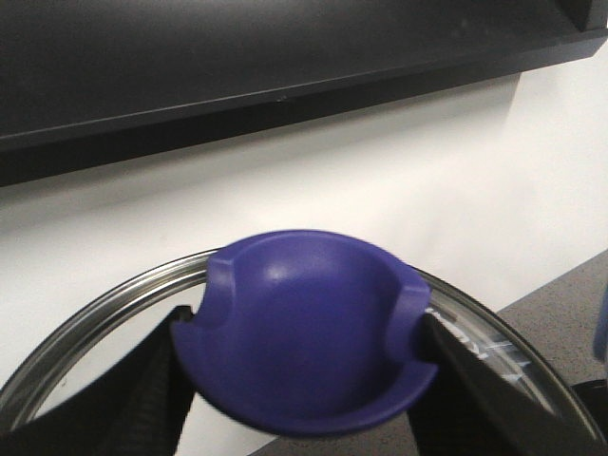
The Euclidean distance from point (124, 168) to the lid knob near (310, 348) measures 214 mm.
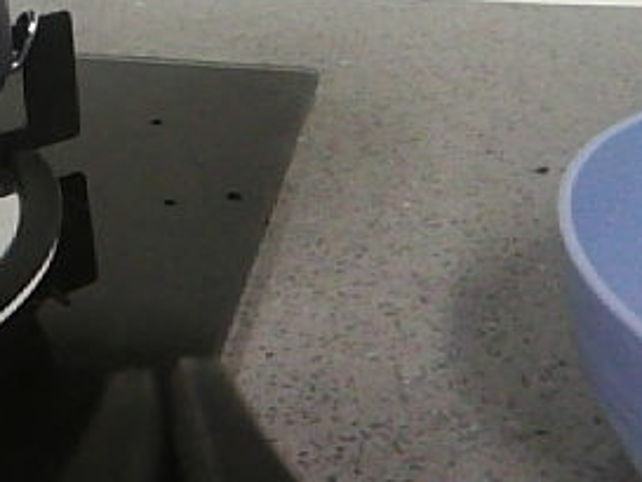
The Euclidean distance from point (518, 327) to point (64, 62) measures 177 mm.
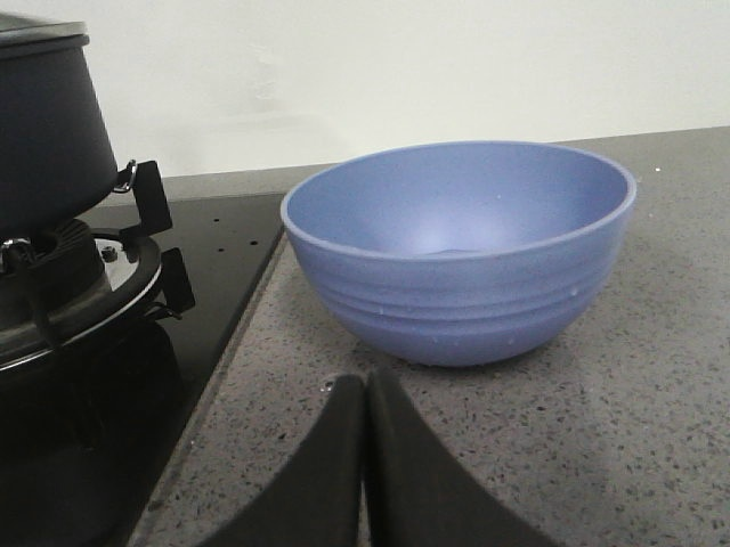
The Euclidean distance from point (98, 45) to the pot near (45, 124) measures 338 mm.
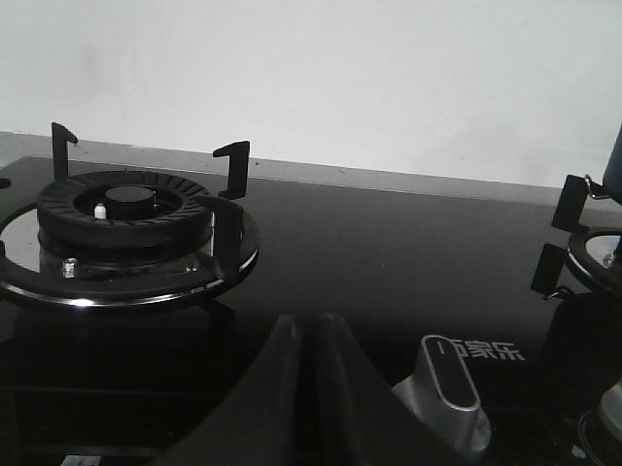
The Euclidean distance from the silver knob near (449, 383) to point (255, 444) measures 133 mm.
